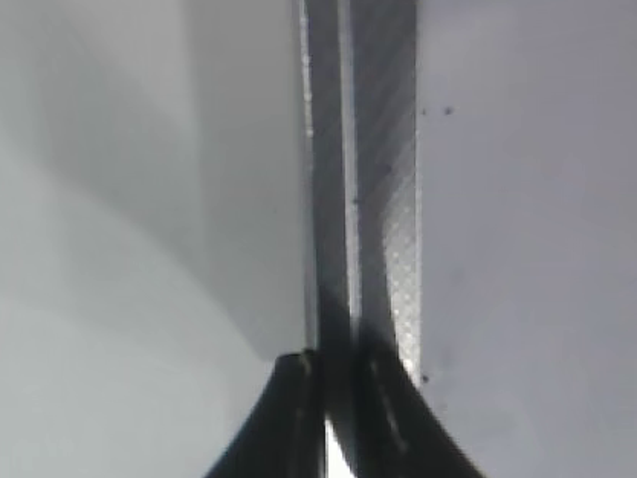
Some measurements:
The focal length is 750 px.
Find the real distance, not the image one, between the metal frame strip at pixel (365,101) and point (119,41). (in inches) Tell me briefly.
From the metal frame strip at pixel (365,101) to point (119,41) it is 1.5 inches.
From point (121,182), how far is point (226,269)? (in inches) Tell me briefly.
The segment joining point (121,182) and point (226,269) has a length of 0.9 inches.
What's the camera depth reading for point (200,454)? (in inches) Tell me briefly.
In camera coordinates, point (200,454) has a depth of 5.6 inches.
